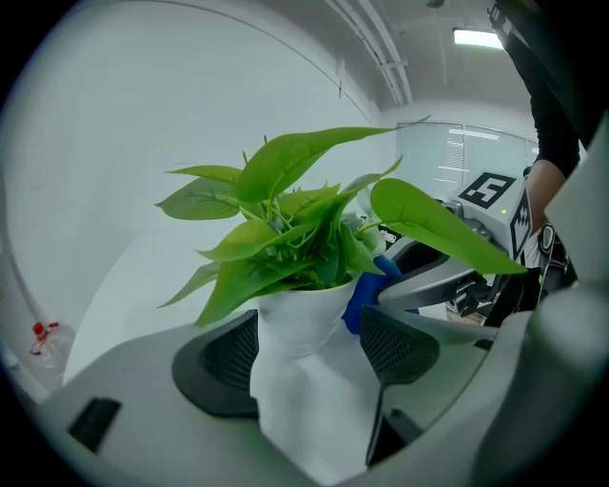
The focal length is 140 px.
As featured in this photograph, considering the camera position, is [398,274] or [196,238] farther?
[196,238]

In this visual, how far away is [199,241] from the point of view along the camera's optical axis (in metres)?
0.596

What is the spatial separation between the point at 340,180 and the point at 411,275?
1.411 metres

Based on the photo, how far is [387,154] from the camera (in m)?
1.825

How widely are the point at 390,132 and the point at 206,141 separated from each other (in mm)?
2459

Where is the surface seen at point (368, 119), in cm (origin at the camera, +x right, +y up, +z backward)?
(84.4, 164.0, -147.2)

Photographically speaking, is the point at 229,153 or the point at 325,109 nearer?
the point at 229,153

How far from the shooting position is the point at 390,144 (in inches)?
69.13

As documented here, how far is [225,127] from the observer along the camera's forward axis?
21.83 inches

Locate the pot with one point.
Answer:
(303, 321)

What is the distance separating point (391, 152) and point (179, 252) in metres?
2.673

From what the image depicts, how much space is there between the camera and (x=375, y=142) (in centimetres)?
174.8

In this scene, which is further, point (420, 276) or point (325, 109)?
point (325, 109)

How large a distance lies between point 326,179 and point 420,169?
1.581m

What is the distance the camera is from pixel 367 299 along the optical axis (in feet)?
0.429

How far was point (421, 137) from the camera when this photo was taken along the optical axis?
145.4 cm

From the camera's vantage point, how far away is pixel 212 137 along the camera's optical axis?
1.738ft

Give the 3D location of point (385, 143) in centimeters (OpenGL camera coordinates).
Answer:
(124.4, 153.5, -178.9)
